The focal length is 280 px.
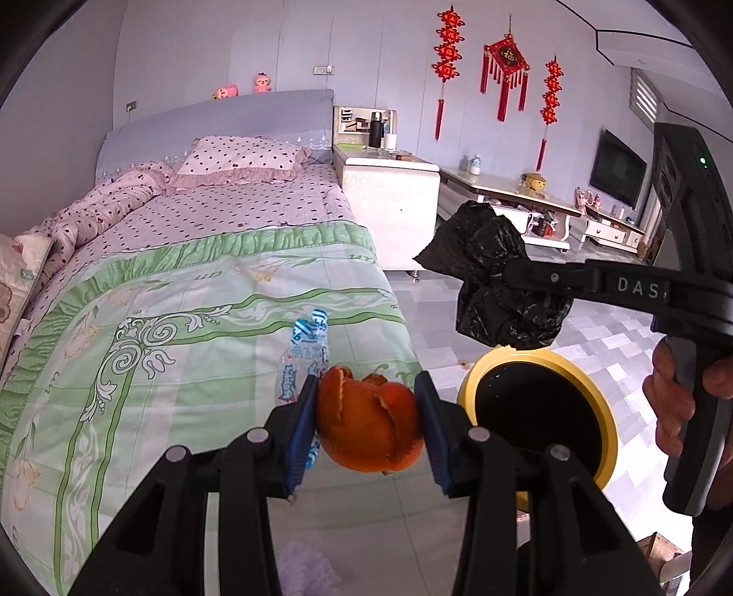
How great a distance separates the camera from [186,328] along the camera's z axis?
1.406 ft

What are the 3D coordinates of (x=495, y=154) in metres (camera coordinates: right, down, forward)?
(1.227, -1.511, 2.182)

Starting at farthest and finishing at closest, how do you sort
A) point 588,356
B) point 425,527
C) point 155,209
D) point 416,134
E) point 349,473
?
point 416,134
point 588,356
point 155,209
point 349,473
point 425,527

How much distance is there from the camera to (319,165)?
5.420 ft

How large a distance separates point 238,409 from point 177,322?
249 mm

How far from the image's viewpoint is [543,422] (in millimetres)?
402

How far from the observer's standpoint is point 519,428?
0.41 m

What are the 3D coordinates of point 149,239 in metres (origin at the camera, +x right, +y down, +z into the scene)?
(-0.760, -0.256, 0.747)

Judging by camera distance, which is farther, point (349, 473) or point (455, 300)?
point (455, 300)

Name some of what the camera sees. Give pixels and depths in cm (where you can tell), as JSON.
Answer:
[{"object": "orange peel", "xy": [369, 429], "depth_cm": 9.4}, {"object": "bed", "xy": [183, 298], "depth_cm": 49.4}, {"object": "low TV cabinet", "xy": [527, 202], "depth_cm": 181.1}, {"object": "white nightstand", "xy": [390, 202], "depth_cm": 121.7}, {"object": "pale purple tissue", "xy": [305, 569]}, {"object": "yellow-rimmed trash bin", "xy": [591, 404], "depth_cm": 32.9}]

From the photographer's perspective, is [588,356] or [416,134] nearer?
[588,356]

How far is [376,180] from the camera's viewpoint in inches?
45.43

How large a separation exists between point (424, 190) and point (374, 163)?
0.867ft

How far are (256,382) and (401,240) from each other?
1130 millimetres

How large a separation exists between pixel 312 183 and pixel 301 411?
4.343 ft

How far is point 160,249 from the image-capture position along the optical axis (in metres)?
0.68

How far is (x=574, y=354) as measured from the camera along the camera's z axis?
1.11 meters

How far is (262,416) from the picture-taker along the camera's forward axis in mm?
312
